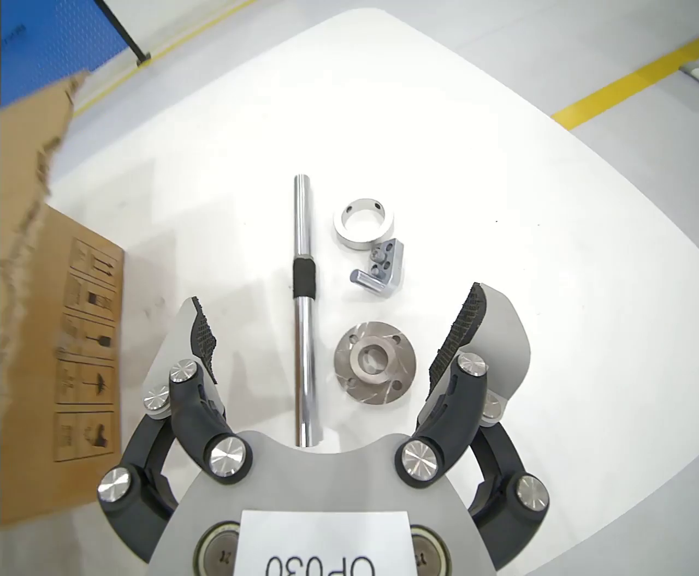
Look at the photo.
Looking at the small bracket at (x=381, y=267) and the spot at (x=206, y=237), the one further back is the spot at (x=206, y=237).
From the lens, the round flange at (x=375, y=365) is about 6.8 inches away.
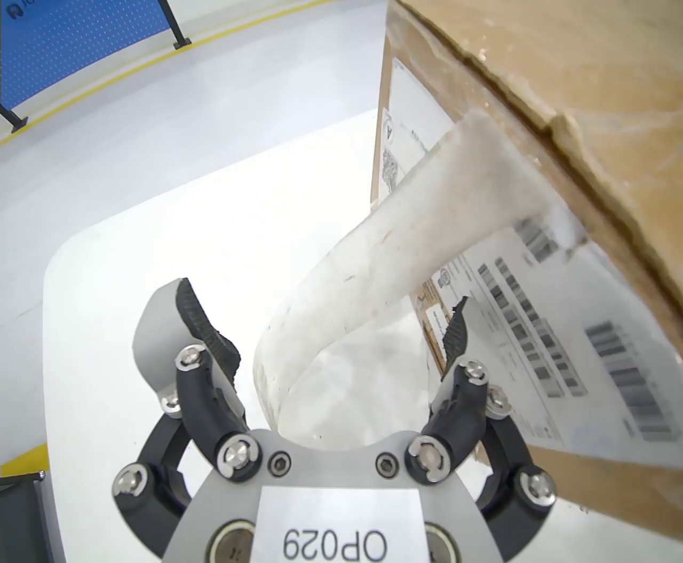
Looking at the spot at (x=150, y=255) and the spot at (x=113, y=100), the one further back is the spot at (x=113, y=100).
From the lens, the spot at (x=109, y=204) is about 48.6 inches away.
